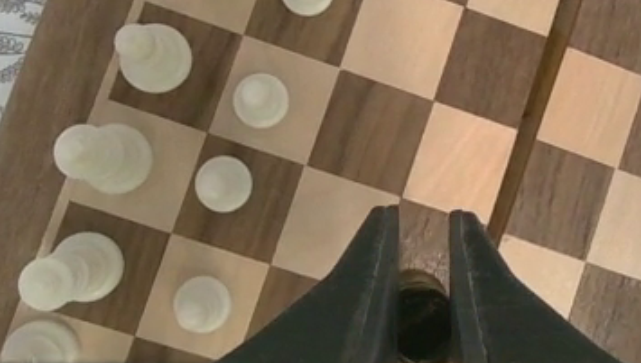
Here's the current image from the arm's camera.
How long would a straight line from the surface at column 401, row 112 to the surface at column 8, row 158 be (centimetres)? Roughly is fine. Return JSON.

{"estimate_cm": 11}

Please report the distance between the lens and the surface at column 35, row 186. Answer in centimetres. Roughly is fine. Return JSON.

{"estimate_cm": 23}

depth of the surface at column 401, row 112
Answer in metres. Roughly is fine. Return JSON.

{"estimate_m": 0.23}

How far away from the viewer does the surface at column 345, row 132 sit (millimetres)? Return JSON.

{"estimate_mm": 233}

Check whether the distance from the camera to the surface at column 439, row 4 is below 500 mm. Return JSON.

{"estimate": true}

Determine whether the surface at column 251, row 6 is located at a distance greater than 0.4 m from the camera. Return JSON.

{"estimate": false}

